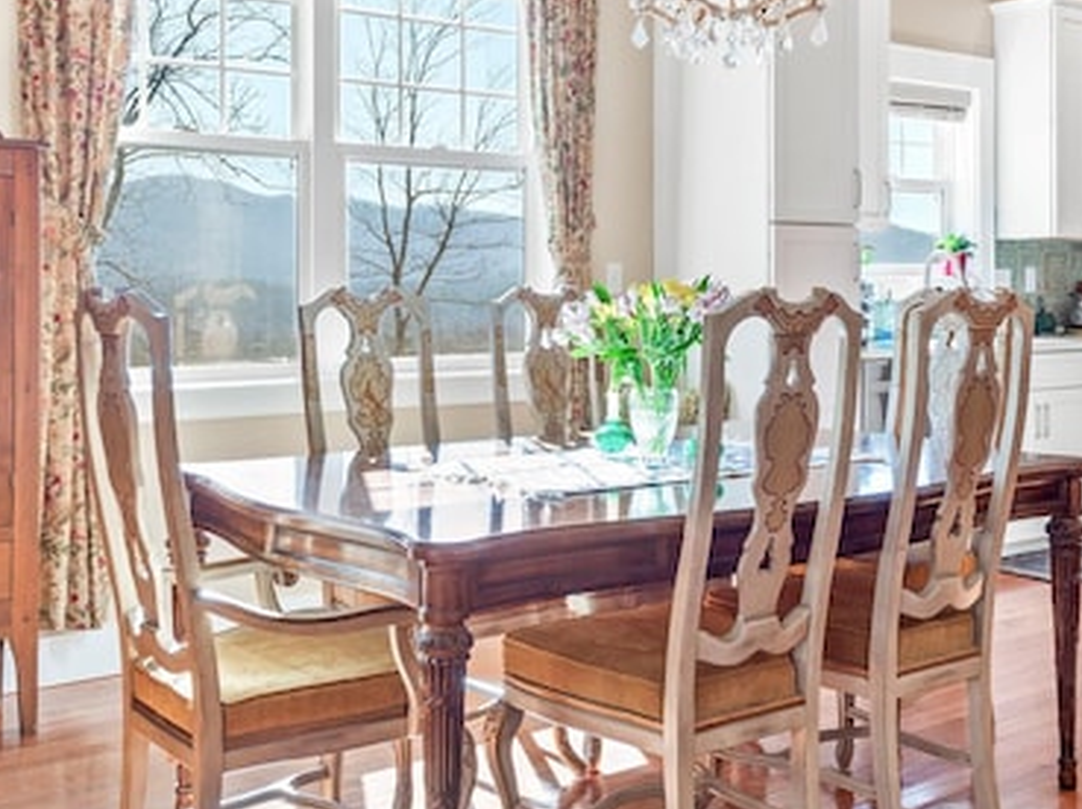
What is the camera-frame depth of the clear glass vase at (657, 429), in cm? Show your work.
Edge pixels: (655, 386), (655, 464)
Actual span parallel to the image plane ≈ 17.6 cm
Apparent span = 464 − 386 = 78 px
Focal length ≈ 1410 px
Distance = focal length × actual span ÷ apparent span = 1410 × 17.6 ÷ 78 = 318.2 cm
